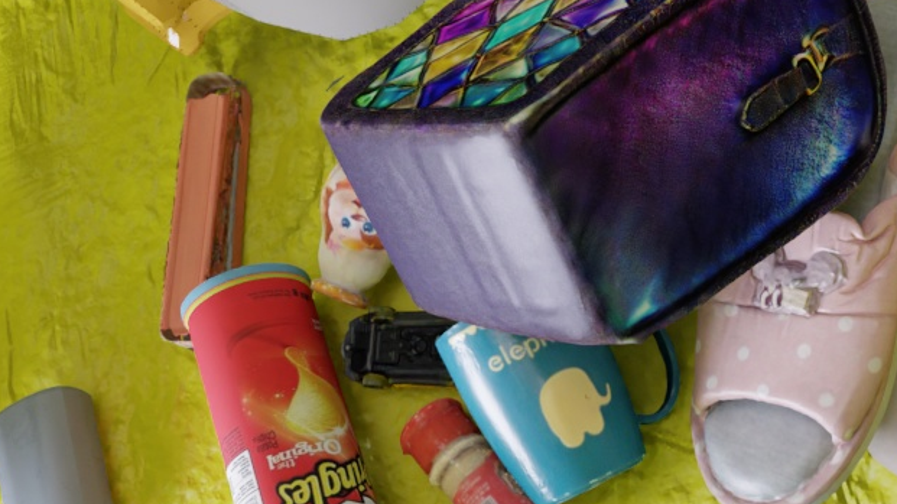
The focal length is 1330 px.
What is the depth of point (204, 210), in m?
0.83
